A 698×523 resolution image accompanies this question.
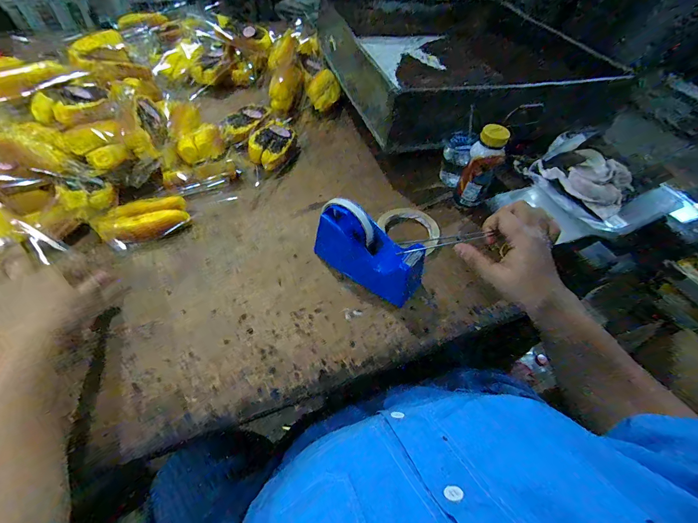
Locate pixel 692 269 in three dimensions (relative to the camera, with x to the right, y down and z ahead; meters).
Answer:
(0.488, 0.012, 0.469)

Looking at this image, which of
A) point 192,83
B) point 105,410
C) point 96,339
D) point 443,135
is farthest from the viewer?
point 192,83

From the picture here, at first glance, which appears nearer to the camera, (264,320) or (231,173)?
(264,320)

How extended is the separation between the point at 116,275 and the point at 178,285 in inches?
3.37

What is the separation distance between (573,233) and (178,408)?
610 millimetres

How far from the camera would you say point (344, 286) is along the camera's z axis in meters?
0.478

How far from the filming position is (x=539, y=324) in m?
0.370

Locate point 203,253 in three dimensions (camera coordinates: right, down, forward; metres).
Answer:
(-0.224, -0.012, 0.507)

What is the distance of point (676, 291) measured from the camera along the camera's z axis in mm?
475

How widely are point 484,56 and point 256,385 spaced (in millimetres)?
730

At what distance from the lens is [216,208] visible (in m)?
0.558

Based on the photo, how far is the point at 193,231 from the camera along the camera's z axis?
0.532m

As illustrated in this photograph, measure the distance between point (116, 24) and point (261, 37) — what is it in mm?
601

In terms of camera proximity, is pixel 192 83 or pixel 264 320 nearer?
pixel 264 320

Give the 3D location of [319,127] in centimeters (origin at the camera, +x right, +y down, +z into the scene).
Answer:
(-6.6, -29.6, 72.7)

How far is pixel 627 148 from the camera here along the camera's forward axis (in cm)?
53.9

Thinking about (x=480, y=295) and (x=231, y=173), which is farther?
(x=231, y=173)

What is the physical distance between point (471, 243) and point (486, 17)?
0.512m

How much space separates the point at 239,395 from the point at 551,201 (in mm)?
532

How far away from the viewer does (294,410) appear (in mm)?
374

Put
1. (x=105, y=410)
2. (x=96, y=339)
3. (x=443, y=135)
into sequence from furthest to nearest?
(x=443, y=135) > (x=96, y=339) > (x=105, y=410)

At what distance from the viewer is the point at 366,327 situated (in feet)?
1.450

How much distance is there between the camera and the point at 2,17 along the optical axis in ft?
3.287
